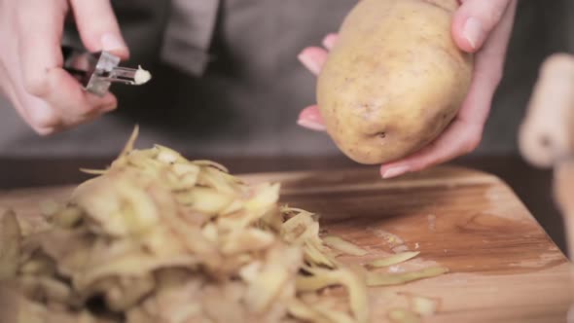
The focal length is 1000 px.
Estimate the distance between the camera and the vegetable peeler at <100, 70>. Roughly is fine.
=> Approximately 62 cm.
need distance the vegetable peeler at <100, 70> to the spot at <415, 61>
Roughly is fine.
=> Roughly 19 cm.
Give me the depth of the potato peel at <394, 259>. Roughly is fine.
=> The camera is 63 cm from the potato peel at <394, 259>.
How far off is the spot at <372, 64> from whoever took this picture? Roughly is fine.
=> 61 cm from the camera.
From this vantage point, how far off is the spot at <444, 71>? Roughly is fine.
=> Approximately 62 cm.
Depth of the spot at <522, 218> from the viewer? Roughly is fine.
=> The spot at <522, 218> sits about 69 cm away.
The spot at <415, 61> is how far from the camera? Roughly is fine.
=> About 61 cm.
